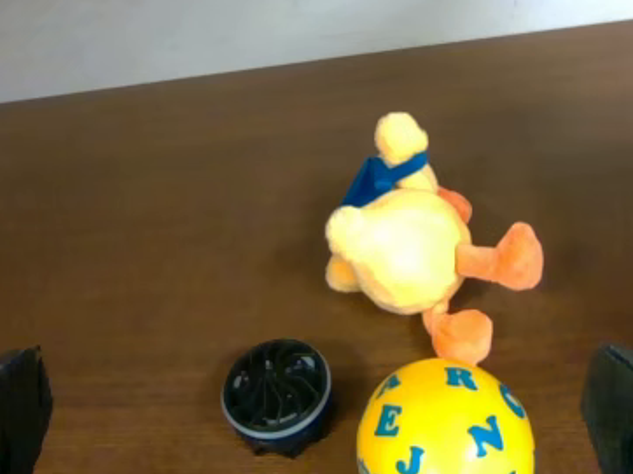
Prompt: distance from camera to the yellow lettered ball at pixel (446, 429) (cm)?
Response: 20.6 cm

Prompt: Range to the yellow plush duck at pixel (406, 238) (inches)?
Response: 11.3 in

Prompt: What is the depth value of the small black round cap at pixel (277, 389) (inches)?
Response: 10.3 in

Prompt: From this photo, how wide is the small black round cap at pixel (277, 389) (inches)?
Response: 2.0 in

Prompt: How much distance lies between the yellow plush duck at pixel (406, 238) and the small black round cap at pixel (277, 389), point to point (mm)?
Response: 95 mm

